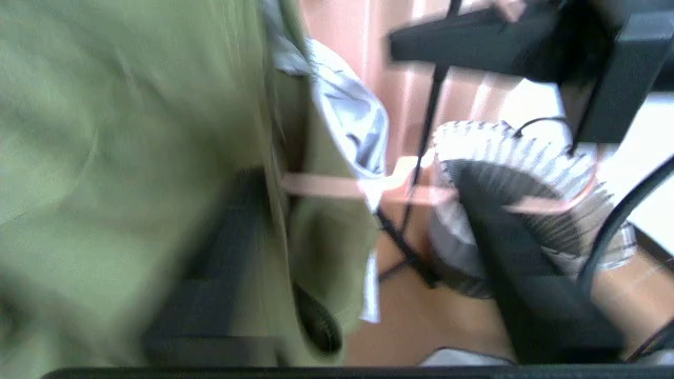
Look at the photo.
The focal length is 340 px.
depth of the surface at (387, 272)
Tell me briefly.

Maybe 116.1 centimetres.

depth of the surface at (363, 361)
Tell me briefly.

Maybe 99.6 centimetres.

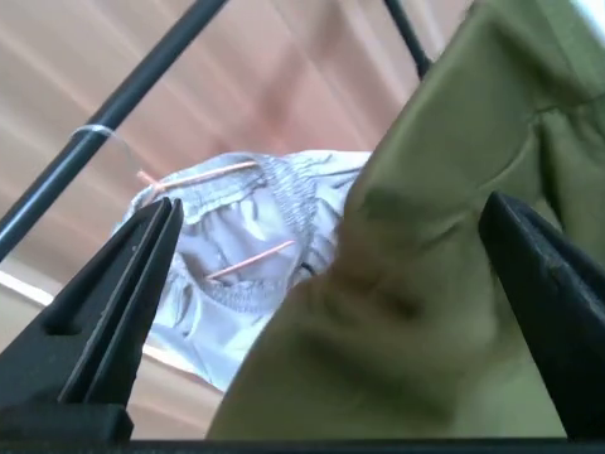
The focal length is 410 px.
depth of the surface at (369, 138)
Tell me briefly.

Maybe 85.9 centimetres.

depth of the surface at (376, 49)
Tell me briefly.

Maybe 80.6 centimetres.

